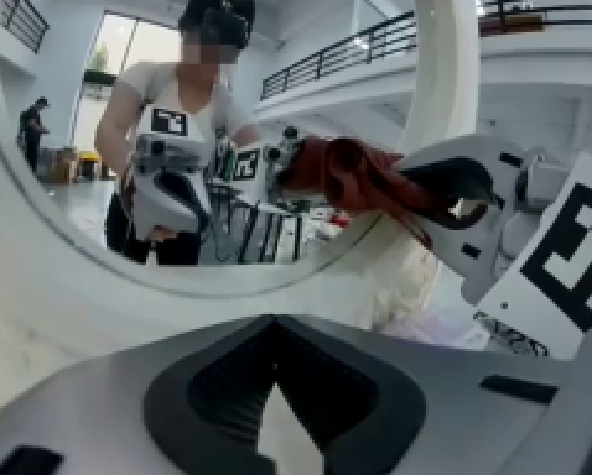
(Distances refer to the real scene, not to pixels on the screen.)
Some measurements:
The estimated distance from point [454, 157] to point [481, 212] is 0.043 m.
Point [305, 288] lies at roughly 0.228 m from the camera.
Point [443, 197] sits 0.173 m from the camera.
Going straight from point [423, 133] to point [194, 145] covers 0.300 m.
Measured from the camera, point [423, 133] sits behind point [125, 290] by 0.116 m.
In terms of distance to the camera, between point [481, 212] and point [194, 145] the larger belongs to point [194, 145].
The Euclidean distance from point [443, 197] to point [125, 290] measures 0.255 m.
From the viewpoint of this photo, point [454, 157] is 0.144 m away.
